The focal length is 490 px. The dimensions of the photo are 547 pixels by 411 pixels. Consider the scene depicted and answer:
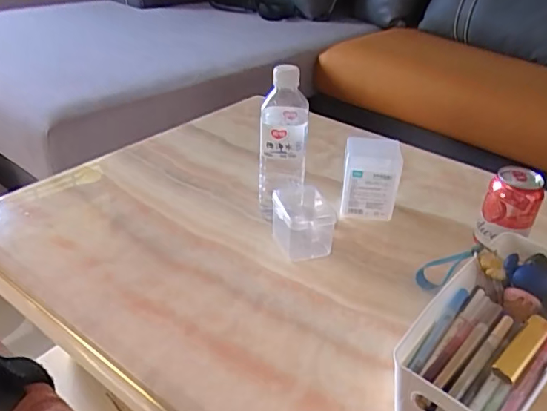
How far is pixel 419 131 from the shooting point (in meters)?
1.357

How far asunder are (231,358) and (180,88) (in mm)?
933

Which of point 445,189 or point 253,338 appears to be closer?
point 253,338

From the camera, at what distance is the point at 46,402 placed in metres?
0.292

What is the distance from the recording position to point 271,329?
0.525 m

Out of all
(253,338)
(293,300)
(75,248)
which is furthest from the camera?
(75,248)

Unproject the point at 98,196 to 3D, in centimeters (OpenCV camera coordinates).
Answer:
(-25.9, -1.4, 73.7)

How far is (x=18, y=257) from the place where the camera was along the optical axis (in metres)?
0.621

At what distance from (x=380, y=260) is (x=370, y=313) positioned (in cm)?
9.7

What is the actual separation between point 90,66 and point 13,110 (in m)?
0.316

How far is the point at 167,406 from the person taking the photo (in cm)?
46.5

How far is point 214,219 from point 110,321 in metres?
0.216

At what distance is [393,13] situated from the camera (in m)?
1.846

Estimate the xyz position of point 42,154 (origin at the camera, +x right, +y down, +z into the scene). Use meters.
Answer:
(-0.487, -0.107, 1.057)

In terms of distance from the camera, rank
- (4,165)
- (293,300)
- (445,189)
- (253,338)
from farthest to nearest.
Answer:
1. (4,165)
2. (445,189)
3. (293,300)
4. (253,338)

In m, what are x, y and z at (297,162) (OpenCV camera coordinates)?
(0.032, -0.058, 0.657)

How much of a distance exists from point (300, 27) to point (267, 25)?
0.468 feet

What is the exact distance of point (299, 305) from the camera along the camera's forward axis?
56.0 cm

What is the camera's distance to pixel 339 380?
475mm

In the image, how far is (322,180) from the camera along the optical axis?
2.652 feet

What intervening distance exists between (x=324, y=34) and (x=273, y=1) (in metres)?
0.333

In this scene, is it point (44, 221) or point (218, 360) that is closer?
point (218, 360)

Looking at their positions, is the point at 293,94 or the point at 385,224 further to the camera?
the point at 385,224
